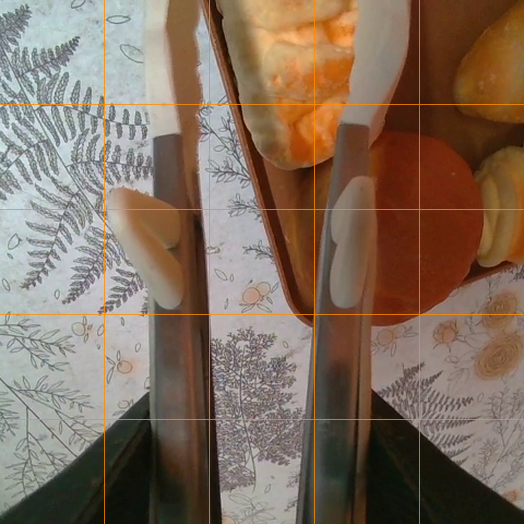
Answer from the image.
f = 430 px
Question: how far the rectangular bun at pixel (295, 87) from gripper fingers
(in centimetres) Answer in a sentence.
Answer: The gap from the gripper tips to the rectangular bun at pixel (295, 87) is around 10.5 centimetres.

